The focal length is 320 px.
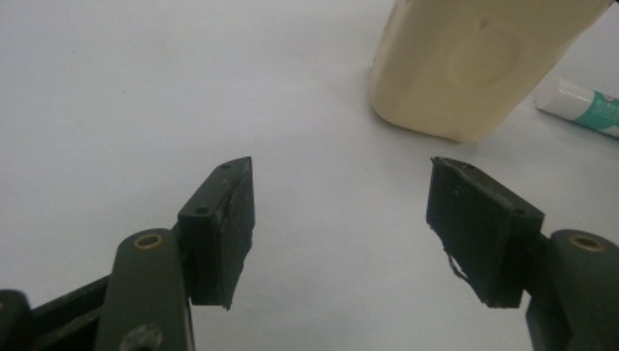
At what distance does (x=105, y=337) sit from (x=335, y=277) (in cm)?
11.0

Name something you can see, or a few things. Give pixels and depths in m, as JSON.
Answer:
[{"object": "tube", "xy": [584, 110], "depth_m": 0.235}, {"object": "cup", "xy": [469, 66], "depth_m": 0.160}]

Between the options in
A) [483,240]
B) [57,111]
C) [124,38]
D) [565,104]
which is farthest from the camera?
[565,104]

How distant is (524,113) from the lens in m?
0.25

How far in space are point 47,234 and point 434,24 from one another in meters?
0.20

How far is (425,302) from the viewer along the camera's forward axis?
0.14m

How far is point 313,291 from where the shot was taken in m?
0.14

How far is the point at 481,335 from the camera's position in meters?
0.14

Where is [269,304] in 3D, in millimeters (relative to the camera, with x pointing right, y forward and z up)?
(-17, 133, -54)

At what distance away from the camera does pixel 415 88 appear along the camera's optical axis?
0.578ft

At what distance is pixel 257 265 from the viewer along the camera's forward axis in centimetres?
14.2

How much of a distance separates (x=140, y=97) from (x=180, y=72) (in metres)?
0.03

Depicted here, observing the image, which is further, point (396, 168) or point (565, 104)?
point (565, 104)

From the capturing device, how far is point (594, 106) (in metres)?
0.23

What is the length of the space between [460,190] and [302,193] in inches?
3.66

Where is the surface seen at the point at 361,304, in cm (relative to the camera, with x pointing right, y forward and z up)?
(2.3, 13.9, -5.7)

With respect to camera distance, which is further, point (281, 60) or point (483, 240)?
point (281, 60)

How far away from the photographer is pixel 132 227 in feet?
0.47
